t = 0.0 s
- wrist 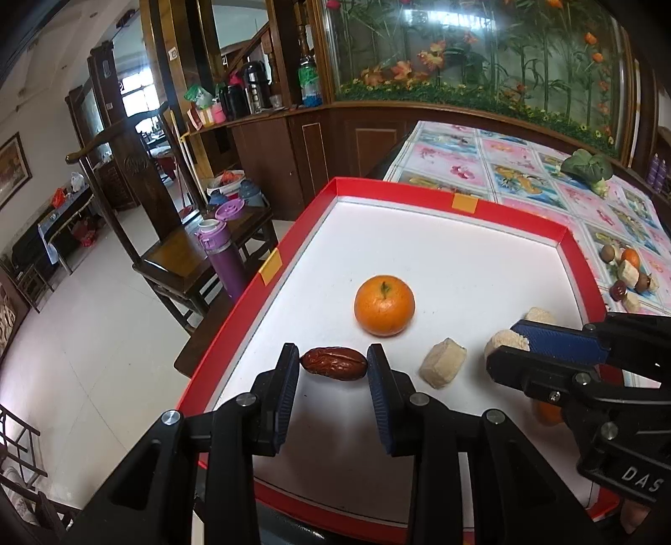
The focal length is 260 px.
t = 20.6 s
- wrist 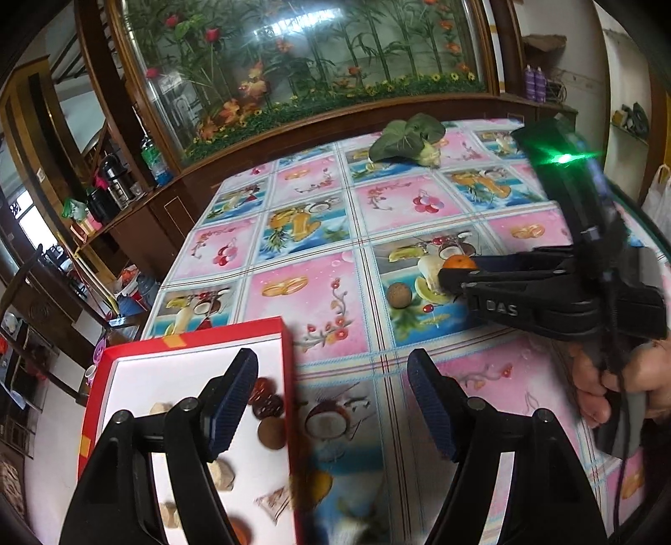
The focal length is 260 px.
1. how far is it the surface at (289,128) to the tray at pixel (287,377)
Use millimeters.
1188
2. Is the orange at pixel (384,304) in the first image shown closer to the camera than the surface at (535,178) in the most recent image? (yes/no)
Yes
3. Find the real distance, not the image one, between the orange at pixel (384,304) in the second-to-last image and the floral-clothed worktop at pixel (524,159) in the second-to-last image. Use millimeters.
538
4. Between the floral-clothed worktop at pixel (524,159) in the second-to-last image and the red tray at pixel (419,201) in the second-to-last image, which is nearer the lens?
red tray
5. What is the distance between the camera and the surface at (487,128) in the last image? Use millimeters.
426
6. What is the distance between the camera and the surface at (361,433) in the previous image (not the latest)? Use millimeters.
115
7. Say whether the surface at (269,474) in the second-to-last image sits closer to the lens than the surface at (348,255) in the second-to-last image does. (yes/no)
Yes
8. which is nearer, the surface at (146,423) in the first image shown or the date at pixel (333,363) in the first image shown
date at pixel (333,363) in the first image shown
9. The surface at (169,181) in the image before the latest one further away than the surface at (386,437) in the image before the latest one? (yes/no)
Yes
